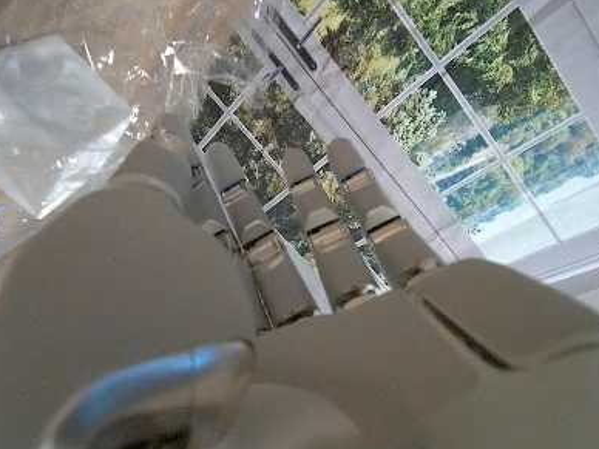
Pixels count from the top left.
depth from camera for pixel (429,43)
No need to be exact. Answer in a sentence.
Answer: The image puts pixel (429,43) at a depth of 582 mm.
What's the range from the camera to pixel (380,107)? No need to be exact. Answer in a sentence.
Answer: The distance between the lens and pixel (380,107) is 643 mm.
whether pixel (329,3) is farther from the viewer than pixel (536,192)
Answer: No
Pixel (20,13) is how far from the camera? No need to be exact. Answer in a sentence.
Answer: Pixel (20,13) sits 132 mm from the camera.
